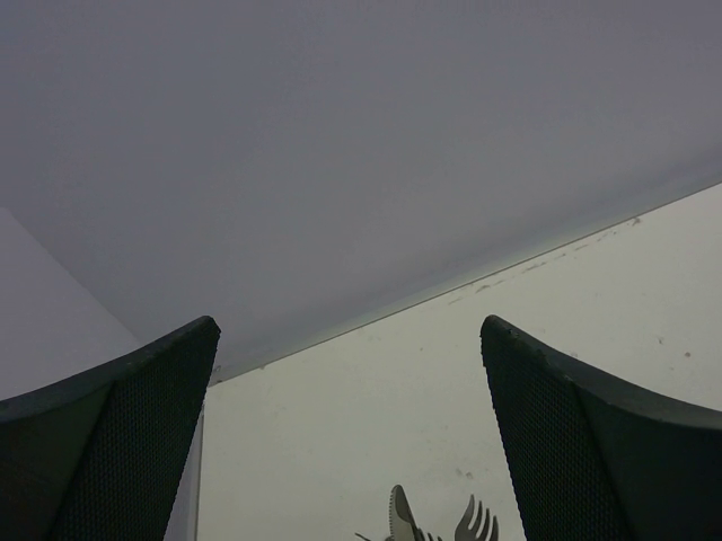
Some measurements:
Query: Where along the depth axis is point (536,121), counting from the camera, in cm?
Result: Roughly 52.4 centimetres.
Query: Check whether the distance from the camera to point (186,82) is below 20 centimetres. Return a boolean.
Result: False
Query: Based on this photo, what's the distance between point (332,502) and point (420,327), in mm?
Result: Best guess: 238 millimetres.
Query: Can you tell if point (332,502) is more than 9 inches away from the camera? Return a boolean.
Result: True
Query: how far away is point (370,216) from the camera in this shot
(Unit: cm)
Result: About 56.2 centimetres.
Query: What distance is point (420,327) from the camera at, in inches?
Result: The depth is 23.2 inches.
